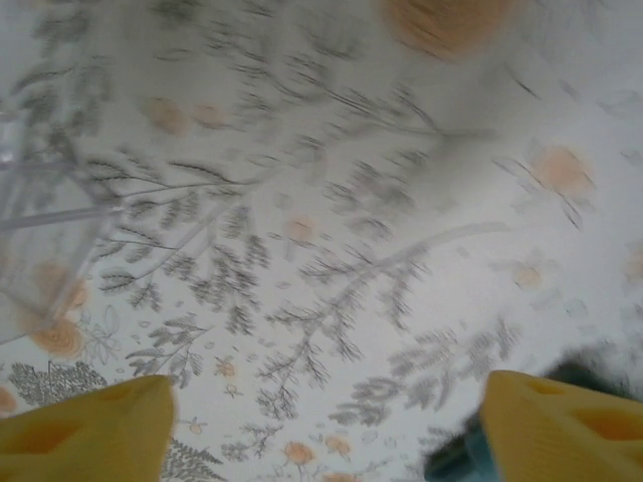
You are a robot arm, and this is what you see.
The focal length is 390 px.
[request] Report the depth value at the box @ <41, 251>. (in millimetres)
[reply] ~197 mm
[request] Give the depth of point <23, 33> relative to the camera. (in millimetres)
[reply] ~145 mm
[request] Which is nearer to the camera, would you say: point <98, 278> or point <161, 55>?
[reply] Point <161, 55>
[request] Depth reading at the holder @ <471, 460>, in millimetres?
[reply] ~184 mm
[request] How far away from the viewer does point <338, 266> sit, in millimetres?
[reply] ~162 mm
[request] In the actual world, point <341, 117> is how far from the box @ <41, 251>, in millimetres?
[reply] ~169 mm
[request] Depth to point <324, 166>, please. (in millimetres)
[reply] ~143 mm
